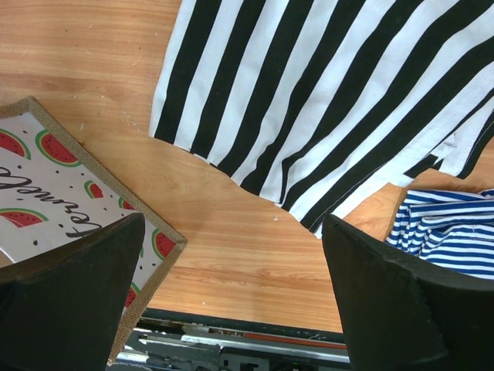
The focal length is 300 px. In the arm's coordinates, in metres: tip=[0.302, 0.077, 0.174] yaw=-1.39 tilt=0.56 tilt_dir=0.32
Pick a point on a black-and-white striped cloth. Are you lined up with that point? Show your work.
Black-and-white striped cloth: pixel (318, 100)
Where the gripper would land: (250, 159)
Error right in the image ~ 0.058 m
Error up in the image ~ 0.054 m
Image right, in the arm's axes = (cos(yaw), sin(yaw)) = (cos(-1.39), sin(-1.39)) = (0.180, -0.984)
Image up, in the arm's axes = (-sin(yaw), cos(yaw)) = (0.984, 0.180)
Move = error right * image right + error up * image up = 0.058 * (0.180, -0.984) + 0.054 * (0.984, 0.180) = (0.064, -0.047) m
Target = tip + move = (0.302, 0.077) + (0.064, -0.047) = (0.366, 0.030) m
Length of the move = sqrt(0.064**2 + (-0.047)**2) = 0.079 m
Lined up (within 0.02 m)? 0.079 >= 0.02, so no
